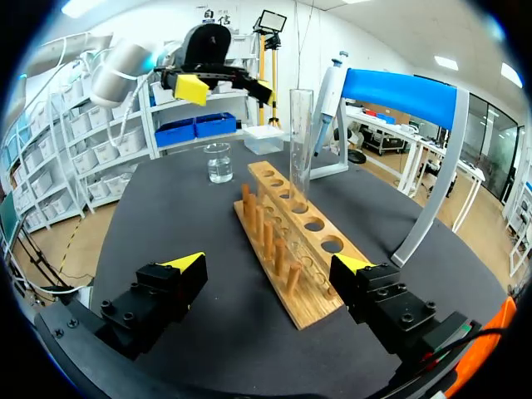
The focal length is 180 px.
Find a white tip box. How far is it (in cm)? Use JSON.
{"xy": [263, 136], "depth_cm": 52.6}
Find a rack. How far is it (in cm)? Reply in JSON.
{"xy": [292, 241], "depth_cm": 23.8}
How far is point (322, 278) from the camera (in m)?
0.190
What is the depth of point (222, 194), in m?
0.372
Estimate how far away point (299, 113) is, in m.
0.137
